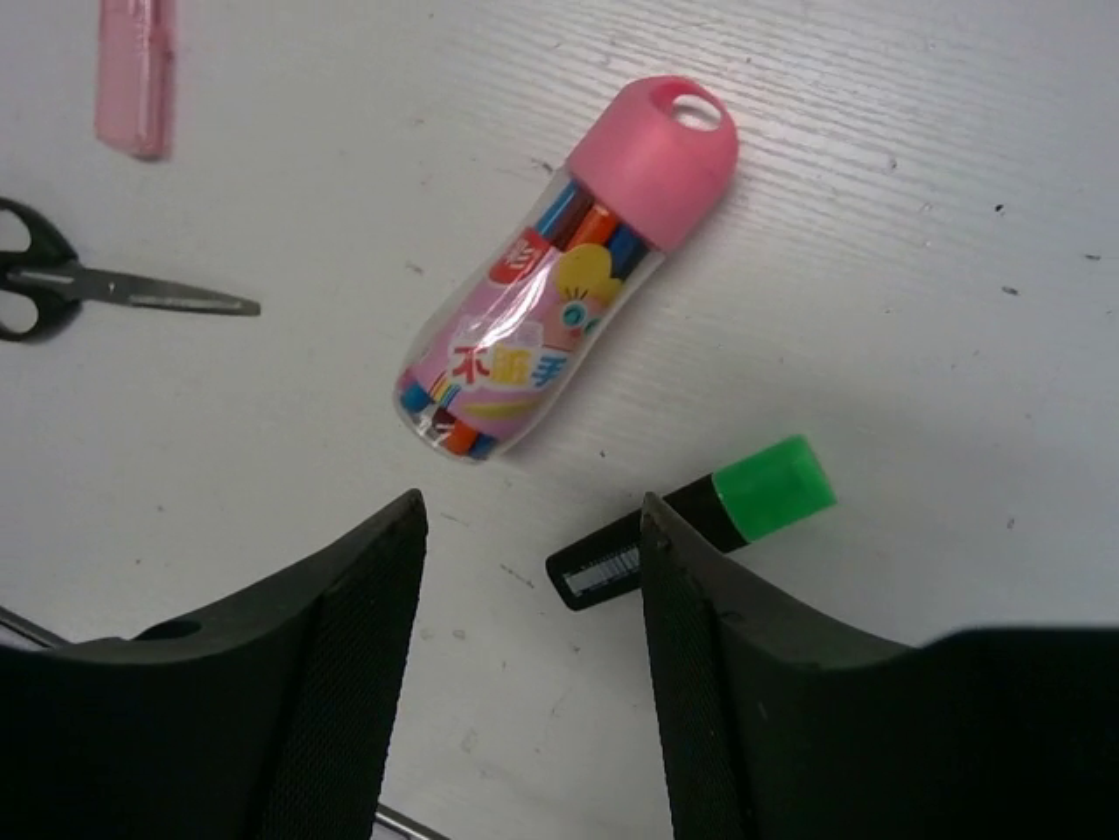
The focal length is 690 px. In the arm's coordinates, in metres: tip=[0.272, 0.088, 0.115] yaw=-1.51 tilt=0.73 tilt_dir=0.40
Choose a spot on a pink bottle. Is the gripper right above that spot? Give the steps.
Pink bottle: at (486, 366)
Going straight down, the gripper lands at: (626, 420)
Offset right in the picture ≈ -0.036 m
Offset up in the picture ≈ 0.023 m
Picture right, in the arm's axes = (cos(yaw), sin(yaw)) = (cos(-1.51), sin(-1.51)) = (0.061, -0.998)
Picture up, in the arm's axes = (-sin(yaw), cos(yaw)) = (0.998, 0.061)
Move = offset right × picture right + offset up × picture up = -0.036 × (0.061, -0.998) + 0.023 × (0.998, 0.061) = (0.021, 0.037) m
Target = tip + move = (0.272, 0.088) + (0.021, 0.037) = (0.293, 0.125) m
Length of the move = √(0.021² + 0.037²) = 0.043 m
Lined up (within 0.02 m)? 0.043 ≥ 0.02, so no
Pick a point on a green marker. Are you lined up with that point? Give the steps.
Green marker: at (747, 499)
Going straight down, the gripper lands at: (626, 420)
Offset right in the picture ≈ 0.045 m
Offset up in the picture ≈ -0.022 m
Picture right, in the arm's axes = (cos(yaw), sin(yaw)) = (cos(-1.51), sin(-1.51)) = (0.061, -0.998)
Picture up, in the arm's axes = (-sin(yaw), cos(yaw)) = (0.998, 0.061)
Move = offset right × picture right + offset up × picture up = 0.045 × (0.061, -0.998) + (-0.022) × (0.998, 0.061) = (-0.019, -0.046) m
Target = tip + move = (0.272, 0.088) + (-0.019, -0.046) = (0.253, 0.042) m
Length of the move = √((-0.019)² + (-0.046)²) = 0.050 m
Lined up (within 0.02 m)? 0.050 ≥ 0.02, so no
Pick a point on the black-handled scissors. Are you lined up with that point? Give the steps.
Black-handled scissors: at (44, 272)
Going straight down, the gripper lands at: (626, 420)
Offset right in the picture ≈ -0.263 m
Offset up in the picture ≈ 0.052 m
Picture right, in the arm's axes = (cos(yaw), sin(yaw)) = (cos(-1.51), sin(-1.51)) = (0.061, -0.998)
Picture up, in the arm's axes = (-sin(yaw), cos(yaw)) = (0.998, 0.061)
Move = offset right × picture right + offset up × picture up = -0.263 × (0.061, -0.998) + 0.052 × (0.998, 0.061) = (0.036, 0.266) m
Target = tip + move = (0.272, 0.088) + (0.036, 0.266) = (0.308, 0.354) m
Length of the move = √(0.036² + 0.266²) = 0.268 m
Lined up (within 0.02 m)? 0.268 ≥ 0.02, so no
